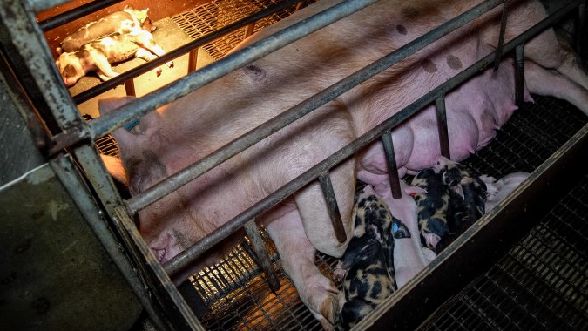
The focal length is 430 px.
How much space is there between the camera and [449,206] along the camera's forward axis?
2.67 metres

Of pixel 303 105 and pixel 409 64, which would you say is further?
pixel 409 64

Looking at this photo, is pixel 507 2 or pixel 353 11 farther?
pixel 507 2

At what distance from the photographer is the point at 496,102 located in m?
2.93

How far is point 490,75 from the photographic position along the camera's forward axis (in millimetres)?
2908

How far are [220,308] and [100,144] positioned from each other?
4.95 ft

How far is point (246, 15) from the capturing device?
13.2 ft

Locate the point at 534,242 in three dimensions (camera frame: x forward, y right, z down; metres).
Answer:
(2.64, 1.49, 0.48)

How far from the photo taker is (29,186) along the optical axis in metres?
1.36

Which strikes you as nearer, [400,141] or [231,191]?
[231,191]

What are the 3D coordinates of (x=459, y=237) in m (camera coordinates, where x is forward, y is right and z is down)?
(1.73, 0.67, 0.29)

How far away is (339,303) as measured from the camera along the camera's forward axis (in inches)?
92.2

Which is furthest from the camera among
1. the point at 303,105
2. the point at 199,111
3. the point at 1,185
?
the point at 199,111

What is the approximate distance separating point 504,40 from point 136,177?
2583mm

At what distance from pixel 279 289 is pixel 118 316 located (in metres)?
0.84

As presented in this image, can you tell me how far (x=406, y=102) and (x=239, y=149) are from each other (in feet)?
5.11

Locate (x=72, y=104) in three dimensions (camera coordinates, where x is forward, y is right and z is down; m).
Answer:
(1.16, -0.58, -0.16)

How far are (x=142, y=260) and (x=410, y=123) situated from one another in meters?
1.81

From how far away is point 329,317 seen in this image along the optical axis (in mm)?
2282

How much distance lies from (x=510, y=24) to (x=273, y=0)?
2.15 meters

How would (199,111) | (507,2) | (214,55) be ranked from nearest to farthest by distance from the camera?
1. (507,2)
2. (199,111)
3. (214,55)

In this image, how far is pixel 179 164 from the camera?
88.1 inches

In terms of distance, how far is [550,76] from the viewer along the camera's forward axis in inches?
124
